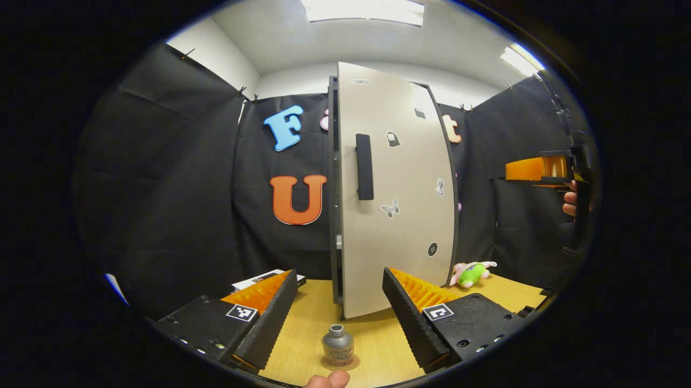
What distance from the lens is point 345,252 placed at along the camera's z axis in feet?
1.172

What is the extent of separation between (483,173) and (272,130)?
1.463 meters

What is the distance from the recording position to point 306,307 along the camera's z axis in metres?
0.530

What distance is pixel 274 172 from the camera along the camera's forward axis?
0.921 meters

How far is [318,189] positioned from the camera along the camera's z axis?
898 mm

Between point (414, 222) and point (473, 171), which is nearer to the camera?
point (414, 222)

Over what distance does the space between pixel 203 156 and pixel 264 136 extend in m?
0.418

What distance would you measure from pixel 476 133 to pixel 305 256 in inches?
60.07

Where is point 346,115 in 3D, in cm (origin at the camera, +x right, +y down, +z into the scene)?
(0.7, -22.6, 39.1)

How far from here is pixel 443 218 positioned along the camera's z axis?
443 mm

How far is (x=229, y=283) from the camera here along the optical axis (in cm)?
70.0

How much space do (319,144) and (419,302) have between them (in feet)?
3.202

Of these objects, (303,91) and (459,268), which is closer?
(459,268)

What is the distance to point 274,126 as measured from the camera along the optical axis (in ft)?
3.132

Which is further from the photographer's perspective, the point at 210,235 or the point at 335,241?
the point at 210,235

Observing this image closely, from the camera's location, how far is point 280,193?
89.6 centimetres

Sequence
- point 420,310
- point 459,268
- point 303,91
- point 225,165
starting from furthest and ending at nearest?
1. point 303,91
2. point 225,165
3. point 459,268
4. point 420,310

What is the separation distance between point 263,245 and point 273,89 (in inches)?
70.80

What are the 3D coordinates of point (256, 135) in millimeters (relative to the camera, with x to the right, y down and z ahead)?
(-552, -431, 942)

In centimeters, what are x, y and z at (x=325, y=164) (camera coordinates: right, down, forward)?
(-9.7, -19.3, 93.0)

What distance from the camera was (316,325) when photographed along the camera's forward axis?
1.344 ft

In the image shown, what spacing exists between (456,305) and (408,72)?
86.26 inches

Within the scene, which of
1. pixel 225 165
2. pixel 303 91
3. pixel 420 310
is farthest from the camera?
pixel 303 91
